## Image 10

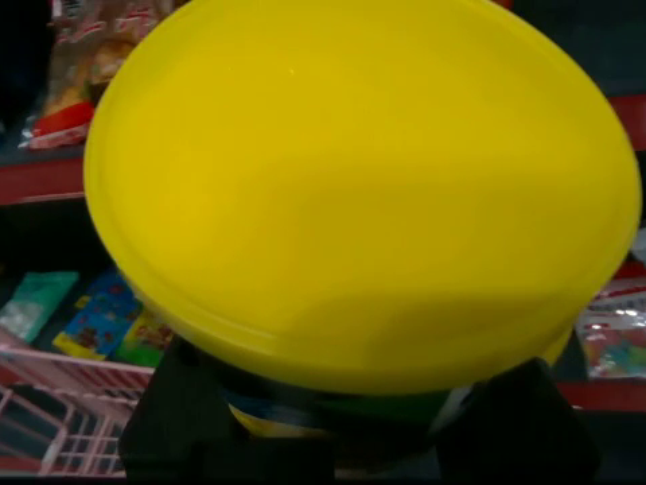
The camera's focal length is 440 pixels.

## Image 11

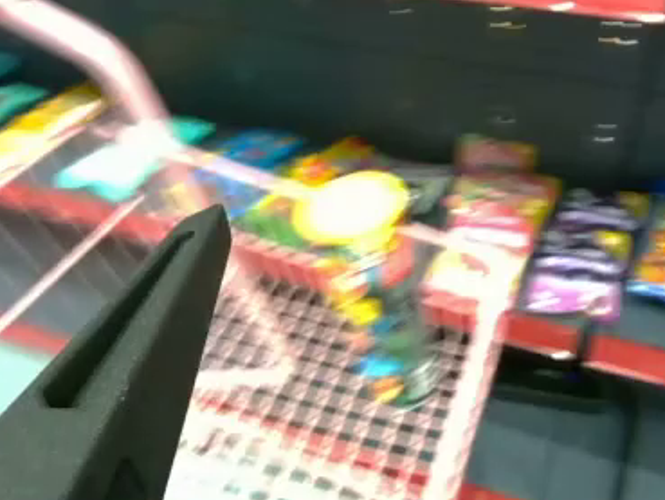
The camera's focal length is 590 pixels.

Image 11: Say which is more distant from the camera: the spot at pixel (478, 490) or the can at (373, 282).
The spot at pixel (478, 490)
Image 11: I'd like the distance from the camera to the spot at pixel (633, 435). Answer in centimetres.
About 95.0 cm
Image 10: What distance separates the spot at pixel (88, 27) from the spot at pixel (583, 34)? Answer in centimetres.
About 50.3 cm
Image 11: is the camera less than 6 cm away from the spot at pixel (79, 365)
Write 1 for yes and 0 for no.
0
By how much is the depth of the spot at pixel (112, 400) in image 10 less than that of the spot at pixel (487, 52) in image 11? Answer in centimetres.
22.9 cm
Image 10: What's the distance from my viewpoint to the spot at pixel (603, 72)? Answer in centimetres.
About 36.5 cm
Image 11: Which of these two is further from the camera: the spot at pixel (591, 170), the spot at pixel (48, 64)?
The spot at pixel (48, 64)
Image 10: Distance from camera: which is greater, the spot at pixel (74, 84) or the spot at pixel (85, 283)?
The spot at pixel (85, 283)
